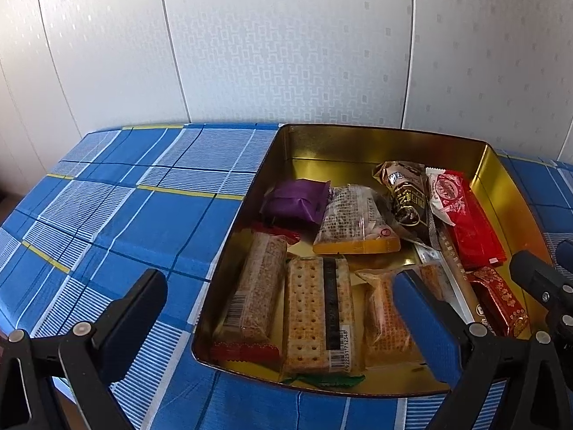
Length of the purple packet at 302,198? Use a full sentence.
The physical length of the purple packet at 302,198 comes to roughly 0.062 m.
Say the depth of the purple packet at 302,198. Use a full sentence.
The purple packet at 302,198 is at a depth of 0.246 m.
